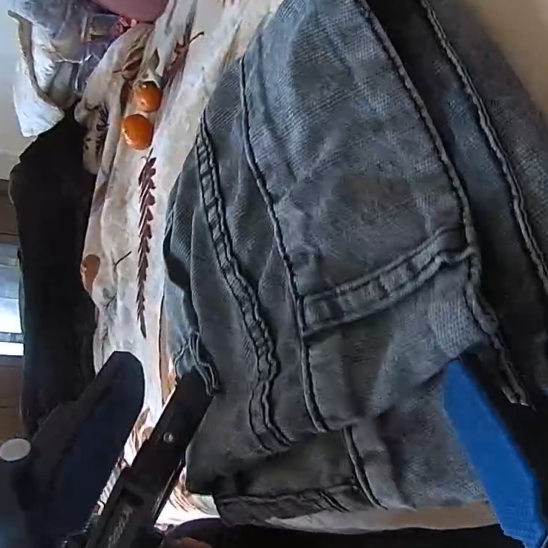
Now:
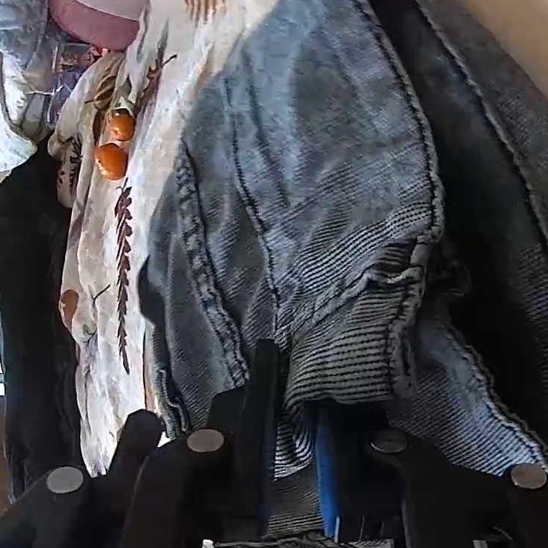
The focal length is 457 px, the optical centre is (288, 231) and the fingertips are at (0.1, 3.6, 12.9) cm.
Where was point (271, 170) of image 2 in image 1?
[277, 146]
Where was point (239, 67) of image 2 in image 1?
[254, 50]
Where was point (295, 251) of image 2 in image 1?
[306, 221]
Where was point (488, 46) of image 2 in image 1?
[489, 55]
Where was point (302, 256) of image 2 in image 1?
[315, 225]
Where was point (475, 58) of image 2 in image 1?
[475, 67]
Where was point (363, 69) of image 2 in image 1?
[356, 50]
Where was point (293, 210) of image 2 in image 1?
[300, 183]
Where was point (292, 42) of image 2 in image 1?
[293, 28]
